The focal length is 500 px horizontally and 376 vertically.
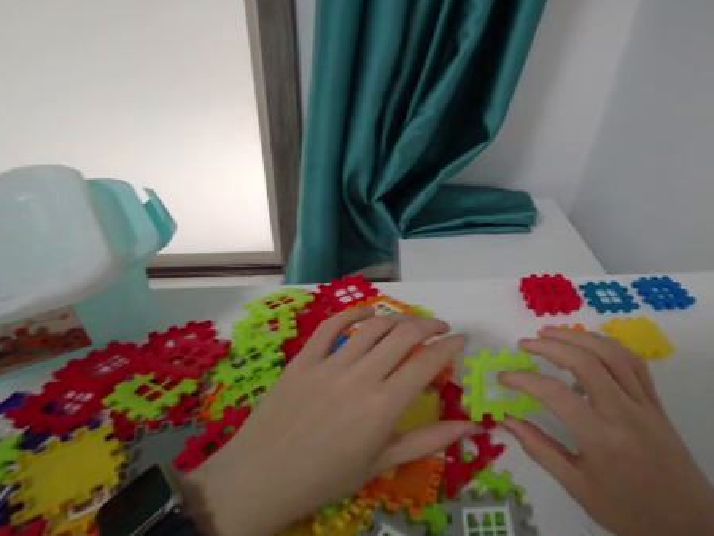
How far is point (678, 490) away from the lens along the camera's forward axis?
0.295m

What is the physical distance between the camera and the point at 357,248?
4.169 ft

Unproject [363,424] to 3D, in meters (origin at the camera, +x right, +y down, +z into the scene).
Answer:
(0.007, 0.105, 0.312)

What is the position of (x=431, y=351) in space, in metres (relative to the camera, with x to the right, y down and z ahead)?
(0.046, 0.063, 0.325)

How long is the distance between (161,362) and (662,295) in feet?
1.562

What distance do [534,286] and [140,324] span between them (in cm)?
36.2

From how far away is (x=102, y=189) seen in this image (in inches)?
20.10

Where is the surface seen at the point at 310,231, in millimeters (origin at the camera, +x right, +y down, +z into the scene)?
(-97, -104, 1111)

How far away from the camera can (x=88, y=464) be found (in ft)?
1.344

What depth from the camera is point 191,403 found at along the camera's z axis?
1.490 feet

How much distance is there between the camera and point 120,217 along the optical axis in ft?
1.558

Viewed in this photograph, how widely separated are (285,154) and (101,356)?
75.3cm

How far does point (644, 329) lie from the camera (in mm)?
481

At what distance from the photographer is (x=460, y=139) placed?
3.146 ft

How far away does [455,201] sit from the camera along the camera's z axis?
1197mm

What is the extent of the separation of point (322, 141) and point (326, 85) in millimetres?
146
